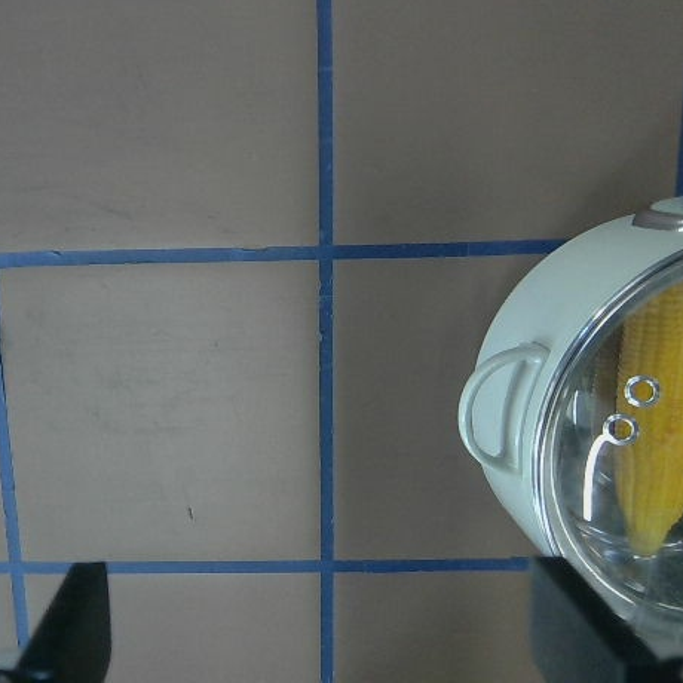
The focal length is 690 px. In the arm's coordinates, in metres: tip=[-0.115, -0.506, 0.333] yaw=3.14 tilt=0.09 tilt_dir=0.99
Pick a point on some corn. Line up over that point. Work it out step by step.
Corn: at (668, 414)
Going straight down, the gripper lands at: (298, 326)
Error right in the picture ≈ 0.213 m
Error up in the picture ≈ -0.037 m
Picture right, in the arm's axes = (cos(yaw), sin(yaw)) = (cos(3.14), sin(3.14)) = (-1.000, 0.002)
Picture up, in the arm's axes = (-sin(yaw), cos(yaw)) = (-0.002, -1.000)
Move = error right × picture right + error up × picture up = 0.213 × (-1.000, 0.002) + (-0.037) × (-0.002, -1.000) = (-0.213, 0.037) m
Target = tip + move = (-0.115, -0.506) + (-0.213, 0.037) = (-0.328, -0.469) m
Distance to move = √((-0.213)² + 0.037²) = 0.216 m
Lined up to begin with (within 0.02 m)? 0.216 ≥ 0.02, so no
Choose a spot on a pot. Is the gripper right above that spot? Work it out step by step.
Pot: at (523, 358)
Going straight down, the gripper lands at: (298, 326)
Error right in the picture ≈ 0.119 m
Error up in the picture ≈ 0.003 m
Picture right, in the arm's axes = (cos(yaw), sin(yaw)) = (cos(3.14), sin(3.14)) = (-1.000, 0.002)
Picture up, in the arm's axes = (-sin(yaw), cos(yaw)) = (-0.002, -1.000)
Move = error right × picture right + error up × picture up = 0.119 × (-1.000, 0.002) + 0.003 × (-0.002, -1.000) = (-0.119, -0.003) m
Target = tip + move = (-0.115, -0.506) + (-0.119, -0.003) = (-0.234, -0.509) m
Distance to move = √((-0.119)² + (-0.003)²) = 0.119 m
Lined up (within 0.02 m)? 0.119 ≥ 0.02, so no
